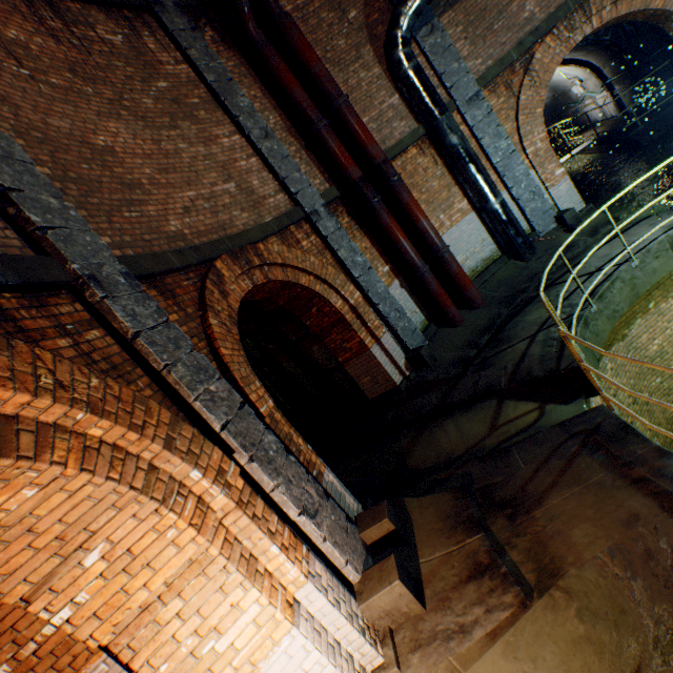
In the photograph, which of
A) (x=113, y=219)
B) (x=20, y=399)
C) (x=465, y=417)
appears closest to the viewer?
(x=20, y=399)

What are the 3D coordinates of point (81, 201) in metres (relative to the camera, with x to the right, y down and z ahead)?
(-2.92, -1.55, 3.85)

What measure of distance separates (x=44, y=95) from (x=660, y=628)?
8348 mm

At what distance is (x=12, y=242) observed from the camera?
2691 mm

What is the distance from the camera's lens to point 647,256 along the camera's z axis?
652cm

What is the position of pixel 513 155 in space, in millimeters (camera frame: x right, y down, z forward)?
(4809, -4923, 9133)

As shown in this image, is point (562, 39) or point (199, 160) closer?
point (199, 160)

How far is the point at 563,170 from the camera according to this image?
934 centimetres

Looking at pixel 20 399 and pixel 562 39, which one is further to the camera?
pixel 562 39

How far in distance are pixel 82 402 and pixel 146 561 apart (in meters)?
1.16

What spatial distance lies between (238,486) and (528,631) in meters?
2.79

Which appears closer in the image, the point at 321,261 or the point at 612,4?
the point at 321,261

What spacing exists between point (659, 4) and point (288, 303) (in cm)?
1069

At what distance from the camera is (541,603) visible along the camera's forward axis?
299 cm

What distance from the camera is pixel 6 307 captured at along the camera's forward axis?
88.0 inches

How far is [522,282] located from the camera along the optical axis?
8695 millimetres

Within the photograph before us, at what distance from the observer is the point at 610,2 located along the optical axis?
25.4 feet

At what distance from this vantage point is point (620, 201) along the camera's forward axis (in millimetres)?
9422

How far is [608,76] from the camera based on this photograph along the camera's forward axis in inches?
532

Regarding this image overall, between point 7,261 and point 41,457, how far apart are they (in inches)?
60.2

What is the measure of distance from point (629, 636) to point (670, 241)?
23.3 ft

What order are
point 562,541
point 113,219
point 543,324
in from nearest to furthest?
point 562,541 < point 113,219 < point 543,324

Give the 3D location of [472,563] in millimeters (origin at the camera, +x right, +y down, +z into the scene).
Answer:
(1431, 2381, 3535)
